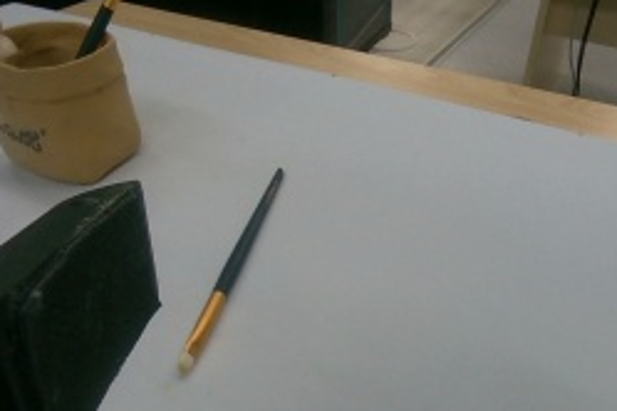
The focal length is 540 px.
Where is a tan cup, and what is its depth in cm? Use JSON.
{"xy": [60, 112], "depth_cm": 29.9}
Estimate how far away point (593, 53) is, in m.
2.222
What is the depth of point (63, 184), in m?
0.333
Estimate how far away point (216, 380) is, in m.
0.227
